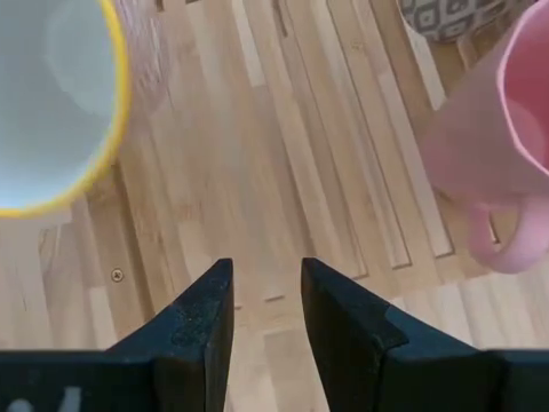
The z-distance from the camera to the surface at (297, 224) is 242 millimeters.
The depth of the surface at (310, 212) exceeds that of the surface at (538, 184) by 93 millimeters.
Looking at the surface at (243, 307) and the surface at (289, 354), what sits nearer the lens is the surface at (243, 307).
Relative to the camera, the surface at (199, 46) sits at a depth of 253 millimeters.
